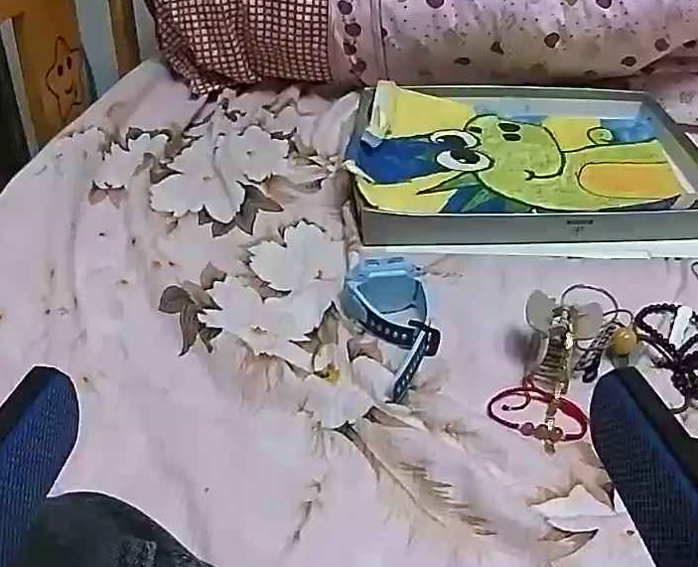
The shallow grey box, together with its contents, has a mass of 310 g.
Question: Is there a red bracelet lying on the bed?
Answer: Yes.

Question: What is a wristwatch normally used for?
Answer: It is normally worn on the wrist to tell the time.

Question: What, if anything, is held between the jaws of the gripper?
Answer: Nothing.

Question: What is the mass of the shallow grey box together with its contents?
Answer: 310 g.

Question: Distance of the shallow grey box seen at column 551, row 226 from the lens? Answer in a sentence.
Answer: From where the picture was taken, the shallow grey box seen at column 551, row 226 is about 41.5 cm away.

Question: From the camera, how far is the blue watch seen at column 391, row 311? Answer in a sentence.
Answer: The blue watch seen at column 391, row 311 appears at a camera distance of 36.3 cm.

